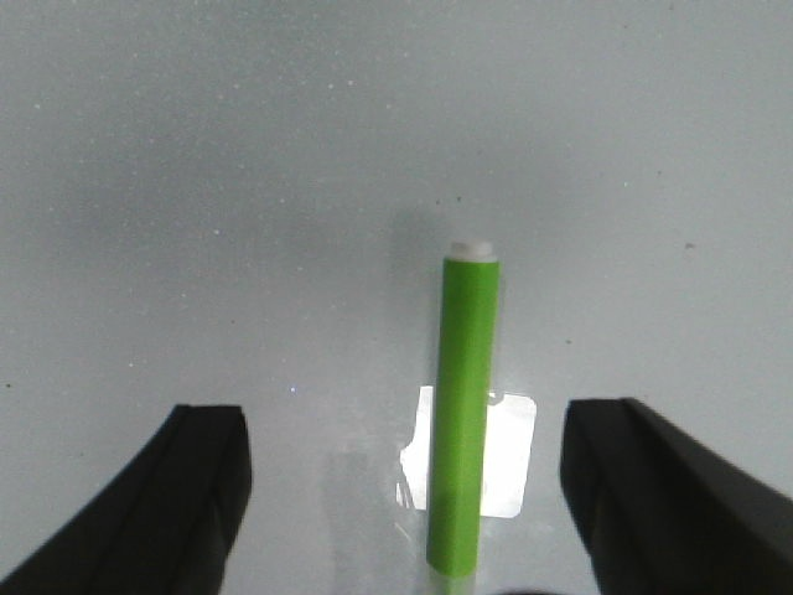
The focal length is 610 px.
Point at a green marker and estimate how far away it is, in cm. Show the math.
Position in the image: (472, 265)
Endpoints: (433, 406), (486, 410)
Apparent size = √((486 − 433)² + (410 − 406)²) = 53 px
Physical size ≈ 1.5 cm
Depth = focal length × physical size ÷ apparent size = 610 × 1.5 ÷ 53 = 17.3 cm
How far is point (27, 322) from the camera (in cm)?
18.0
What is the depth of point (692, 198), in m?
0.179
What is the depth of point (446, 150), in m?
0.176
